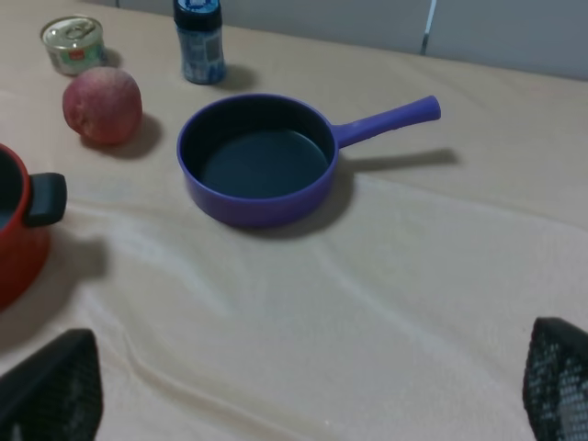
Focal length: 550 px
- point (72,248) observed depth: 455 mm
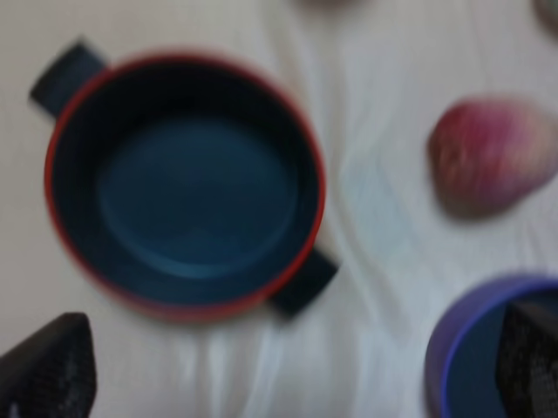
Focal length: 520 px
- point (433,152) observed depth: 337 mm
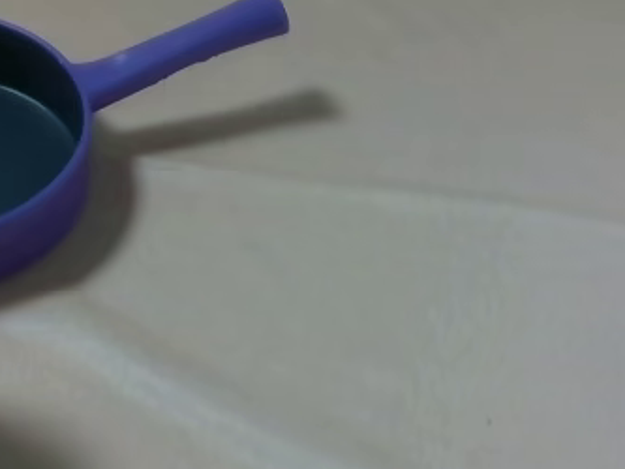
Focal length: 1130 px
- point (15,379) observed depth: 426 mm
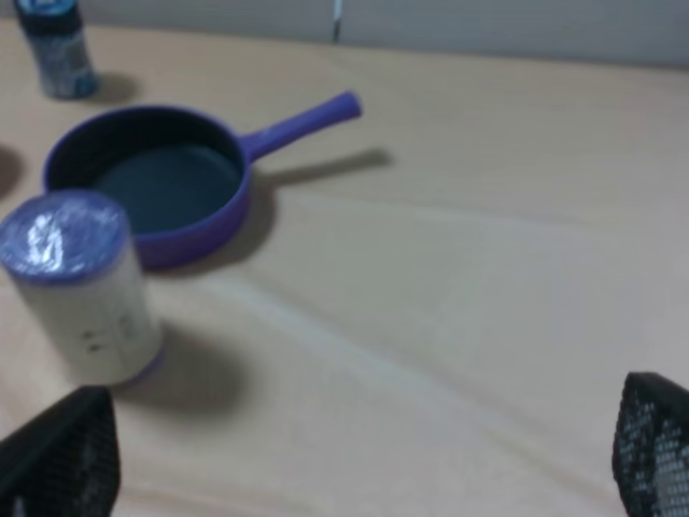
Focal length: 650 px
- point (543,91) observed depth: 614 mm
